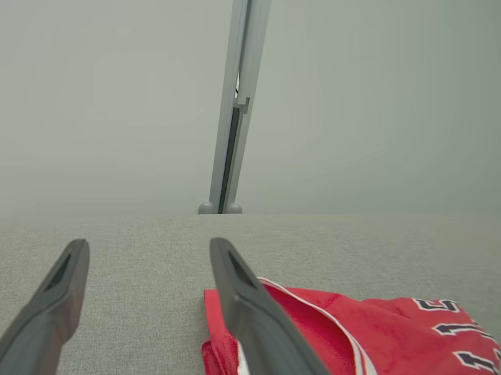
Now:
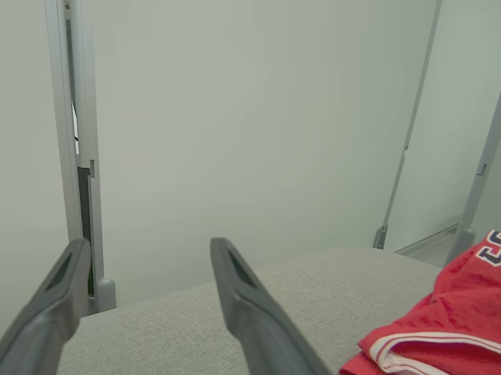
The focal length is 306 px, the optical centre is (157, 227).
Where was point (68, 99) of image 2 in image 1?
[239, 43]
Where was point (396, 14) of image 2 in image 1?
out of view
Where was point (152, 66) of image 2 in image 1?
[321, 14]
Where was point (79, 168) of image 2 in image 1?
[235, 109]
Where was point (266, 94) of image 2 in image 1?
[439, 47]
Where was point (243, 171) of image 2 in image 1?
[392, 125]
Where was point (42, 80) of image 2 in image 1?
[222, 26]
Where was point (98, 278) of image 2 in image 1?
[229, 202]
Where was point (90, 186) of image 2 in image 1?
[241, 119]
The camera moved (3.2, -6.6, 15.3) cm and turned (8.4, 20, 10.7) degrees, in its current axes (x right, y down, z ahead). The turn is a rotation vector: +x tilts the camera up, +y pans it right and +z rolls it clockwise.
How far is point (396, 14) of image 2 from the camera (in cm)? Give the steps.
In image 1: out of view, so can't triangulate
Estimated depth: about 79.6 cm
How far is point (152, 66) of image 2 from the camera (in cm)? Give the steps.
In image 1: (321, 14)
Lens distortion: too large to triangulate
Estimated depth: about 57.4 cm
